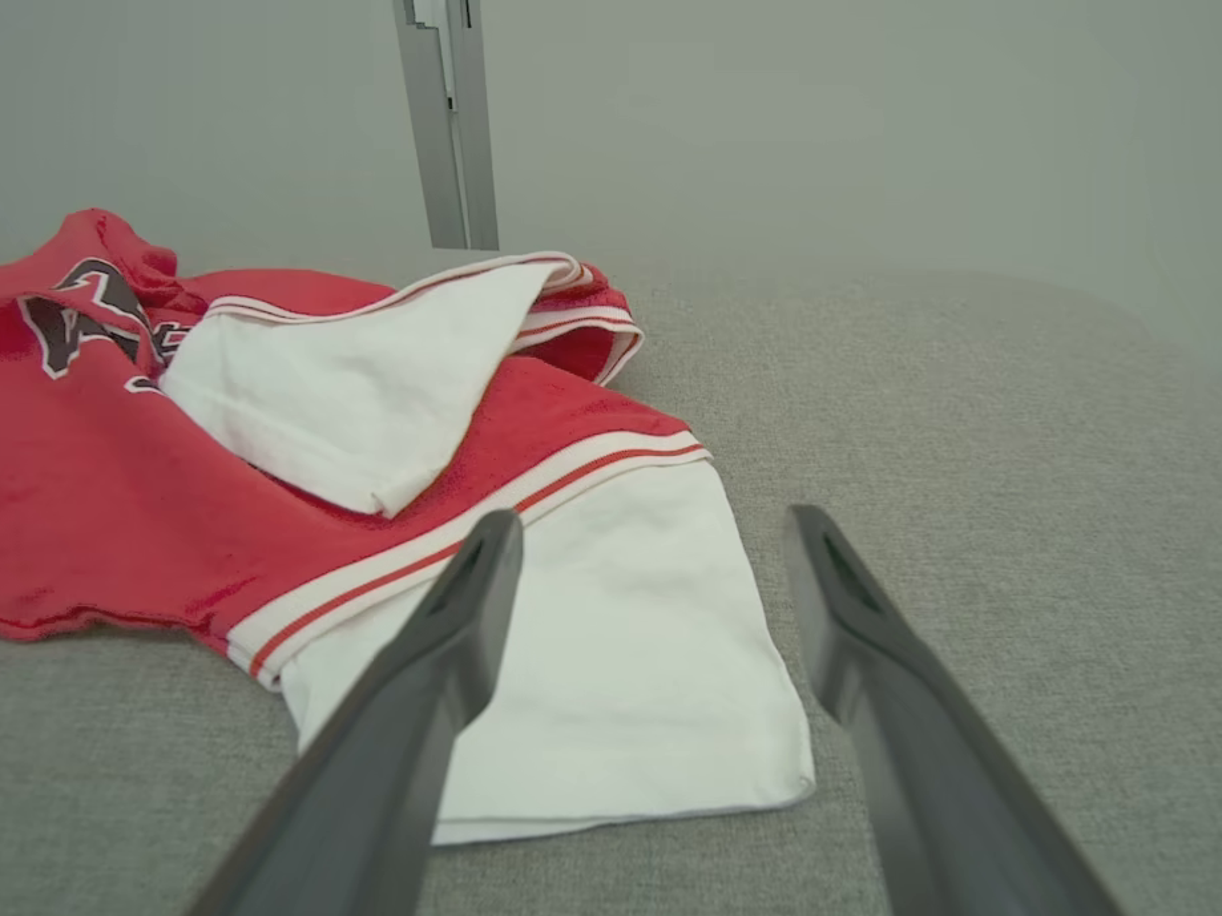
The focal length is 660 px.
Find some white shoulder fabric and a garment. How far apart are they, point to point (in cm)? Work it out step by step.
White shoulder fabric: at (637, 726), depth ≈ 17.3 cm
Garment: at (23, 500), depth ≈ 21.9 cm
Difference across the image ≈ 21.9 cm
Depth difference = 21.9 - 17.3 = 4.6 cm
Straight-line distance = √(difference across the image² + depth difference²) = √(21.9² + 4.6²) = 22.4 cm
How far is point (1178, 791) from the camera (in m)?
0.171
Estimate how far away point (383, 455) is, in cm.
21.7
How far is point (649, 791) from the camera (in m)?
0.161
